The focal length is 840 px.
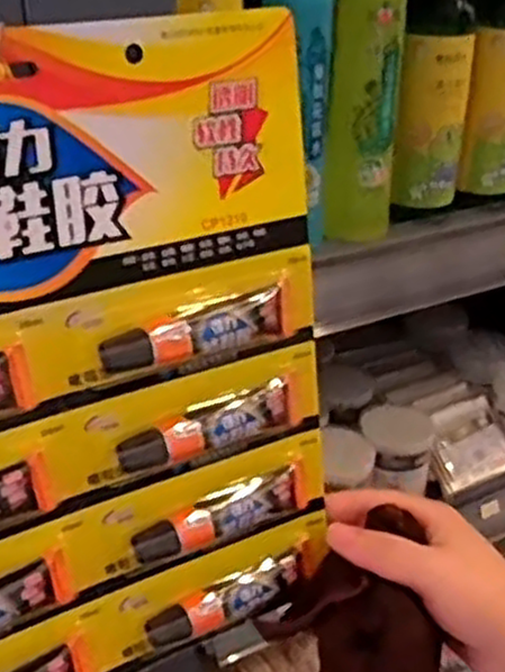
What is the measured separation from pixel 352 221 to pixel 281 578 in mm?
246

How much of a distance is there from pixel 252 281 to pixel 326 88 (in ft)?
0.60

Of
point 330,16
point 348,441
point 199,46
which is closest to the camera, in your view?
point 199,46

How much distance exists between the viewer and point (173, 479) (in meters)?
0.40

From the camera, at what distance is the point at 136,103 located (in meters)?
0.34

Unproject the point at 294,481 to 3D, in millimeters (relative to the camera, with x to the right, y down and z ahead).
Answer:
(21, 75, 428)

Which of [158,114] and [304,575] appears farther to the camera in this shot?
[304,575]

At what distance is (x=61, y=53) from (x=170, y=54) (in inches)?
1.70

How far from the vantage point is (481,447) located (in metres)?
0.79

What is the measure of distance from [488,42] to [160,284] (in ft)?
1.10

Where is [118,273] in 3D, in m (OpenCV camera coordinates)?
(-0.056, -0.026, 0.355)

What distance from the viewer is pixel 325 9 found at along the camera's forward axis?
1.610 feet

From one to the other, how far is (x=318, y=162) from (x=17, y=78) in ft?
0.79

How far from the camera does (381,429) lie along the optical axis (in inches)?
28.67

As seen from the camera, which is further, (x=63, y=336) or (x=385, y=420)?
(x=385, y=420)

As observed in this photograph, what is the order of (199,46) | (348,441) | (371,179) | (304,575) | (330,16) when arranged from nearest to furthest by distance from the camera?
(199,46), (304,575), (330,16), (371,179), (348,441)

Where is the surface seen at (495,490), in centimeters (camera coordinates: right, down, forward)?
(22.9, 14.6, 78.2)

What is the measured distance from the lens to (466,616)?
40.5 centimetres

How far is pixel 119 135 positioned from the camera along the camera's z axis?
34.1cm

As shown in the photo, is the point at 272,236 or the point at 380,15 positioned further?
the point at 380,15

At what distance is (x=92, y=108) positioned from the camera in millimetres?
333

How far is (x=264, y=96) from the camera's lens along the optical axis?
367 millimetres

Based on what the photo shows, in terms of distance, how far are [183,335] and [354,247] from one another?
9.59 inches
